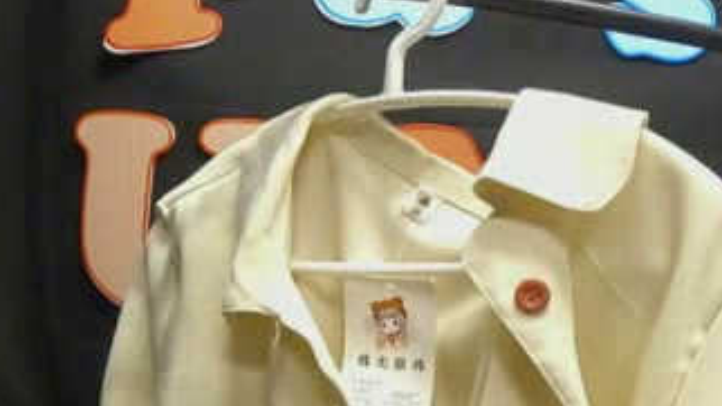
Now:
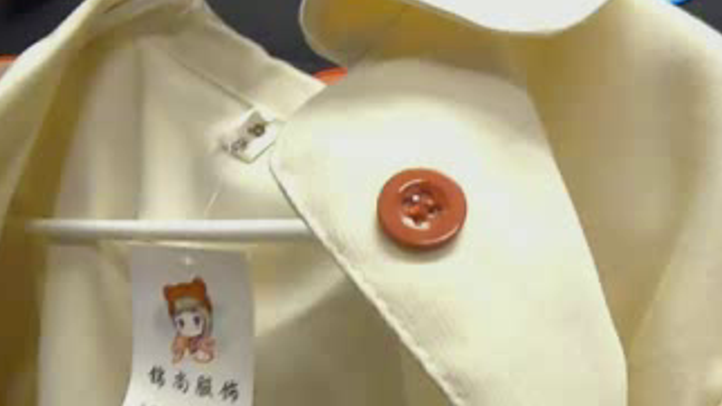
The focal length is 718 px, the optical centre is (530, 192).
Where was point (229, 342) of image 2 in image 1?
[419, 334]
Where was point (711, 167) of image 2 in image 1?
[687, 236]
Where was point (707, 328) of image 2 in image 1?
[693, 314]
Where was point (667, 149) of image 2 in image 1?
[666, 224]
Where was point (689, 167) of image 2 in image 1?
[677, 235]
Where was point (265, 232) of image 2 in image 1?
[442, 270]
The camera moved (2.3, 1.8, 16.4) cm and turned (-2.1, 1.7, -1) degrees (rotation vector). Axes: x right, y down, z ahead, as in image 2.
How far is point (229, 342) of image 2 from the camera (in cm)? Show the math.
Match in image 1: (419, 334)
Lens distortion: too large to triangulate
Depth by eye ≈ 21.3 cm
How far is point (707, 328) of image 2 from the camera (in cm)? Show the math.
Match in image 1: (693, 314)
Lens distortion: too large to triangulate
Depth by eye ≈ 15.5 cm
